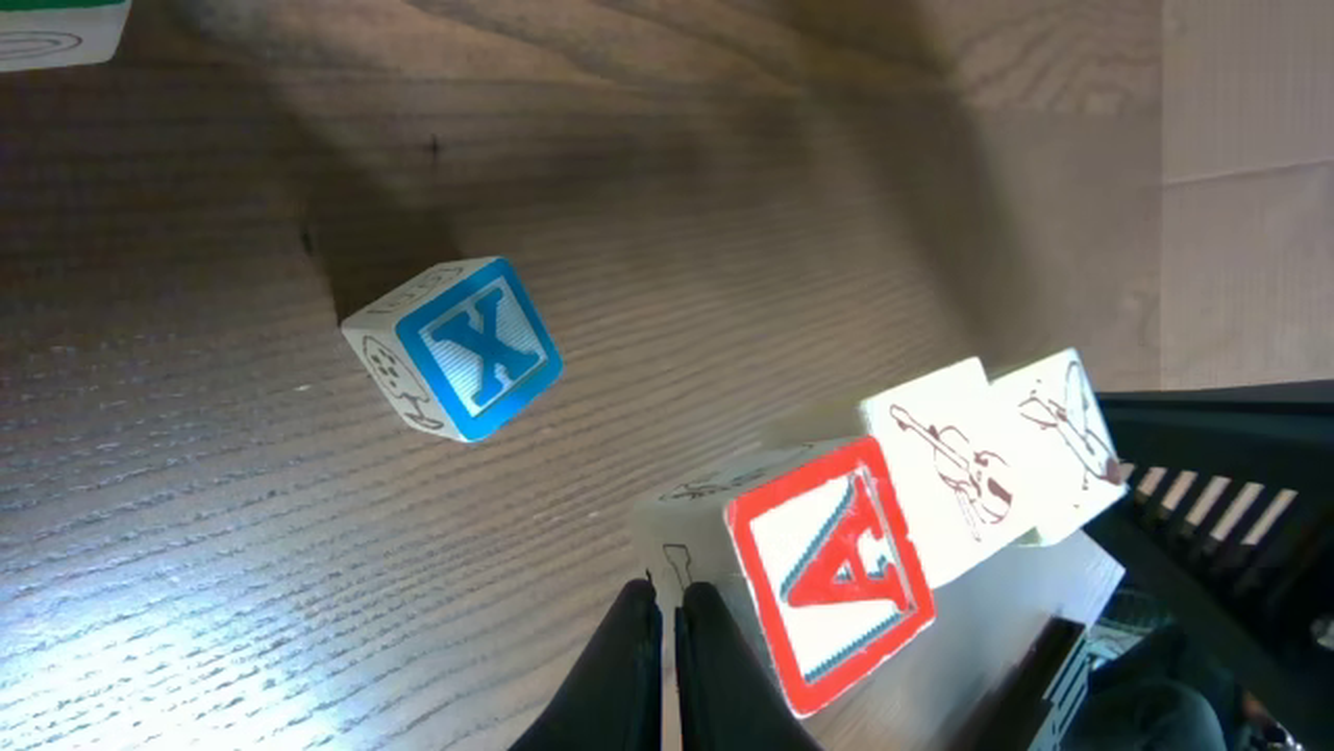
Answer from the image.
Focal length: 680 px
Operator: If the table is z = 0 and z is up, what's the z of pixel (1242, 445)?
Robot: approximately 14.6 cm
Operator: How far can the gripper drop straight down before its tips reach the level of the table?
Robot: approximately 9.3 cm
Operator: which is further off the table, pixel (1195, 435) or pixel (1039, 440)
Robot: pixel (1195, 435)
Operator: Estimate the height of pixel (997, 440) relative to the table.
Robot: approximately 11.3 cm
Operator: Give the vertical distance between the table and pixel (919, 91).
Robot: approximately 0.0 cm
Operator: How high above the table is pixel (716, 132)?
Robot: approximately 0.0 cm
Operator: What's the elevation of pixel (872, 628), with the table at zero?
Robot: approximately 11.7 cm
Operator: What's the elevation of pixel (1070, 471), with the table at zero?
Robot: approximately 12.2 cm
